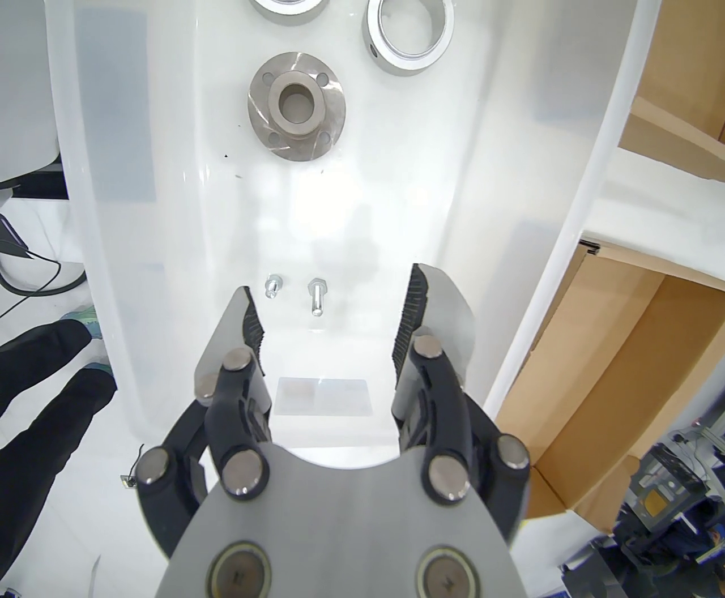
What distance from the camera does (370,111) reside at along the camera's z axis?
0.165 meters

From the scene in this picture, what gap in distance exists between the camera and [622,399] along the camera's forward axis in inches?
11.00

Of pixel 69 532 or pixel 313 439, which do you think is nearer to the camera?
pixel 313 439

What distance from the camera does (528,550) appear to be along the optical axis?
8.261 ft

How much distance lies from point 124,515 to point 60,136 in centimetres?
241.4

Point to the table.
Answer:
[169,225]

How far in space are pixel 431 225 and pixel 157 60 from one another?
0.622 feet

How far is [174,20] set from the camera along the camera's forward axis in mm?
133

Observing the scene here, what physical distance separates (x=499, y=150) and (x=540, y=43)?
0.057 meters

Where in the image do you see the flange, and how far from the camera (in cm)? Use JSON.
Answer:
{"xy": [298, 106], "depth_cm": 14.2}

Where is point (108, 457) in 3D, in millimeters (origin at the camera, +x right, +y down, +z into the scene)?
(-1192, 835, 1321)

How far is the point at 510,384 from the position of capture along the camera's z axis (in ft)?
0.480

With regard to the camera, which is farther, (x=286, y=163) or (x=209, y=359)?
(x=286, y=163)

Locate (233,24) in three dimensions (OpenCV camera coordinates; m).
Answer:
(-0.060, -0.146, 0.138)

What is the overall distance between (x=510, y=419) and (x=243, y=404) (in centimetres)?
35.0

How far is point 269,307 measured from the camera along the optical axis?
0.714 feet

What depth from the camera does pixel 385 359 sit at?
0.833 feet

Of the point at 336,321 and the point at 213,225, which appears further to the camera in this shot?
the point at 336,321

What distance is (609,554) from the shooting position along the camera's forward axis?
2551mm
